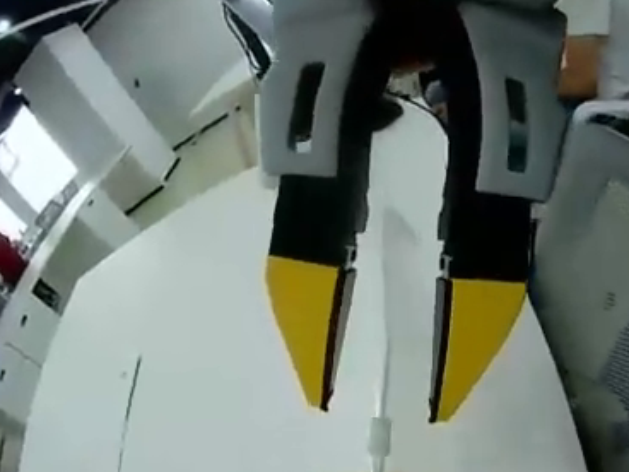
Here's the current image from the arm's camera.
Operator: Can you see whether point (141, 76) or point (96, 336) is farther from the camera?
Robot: point (141, 76)
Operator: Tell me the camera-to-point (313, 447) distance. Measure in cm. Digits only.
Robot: 30.2
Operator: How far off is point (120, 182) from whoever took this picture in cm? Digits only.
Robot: 378.7
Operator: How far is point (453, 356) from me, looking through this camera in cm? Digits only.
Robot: 10.4
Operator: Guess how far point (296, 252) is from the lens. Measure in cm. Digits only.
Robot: 11.2
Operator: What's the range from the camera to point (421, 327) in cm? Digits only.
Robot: 33.8
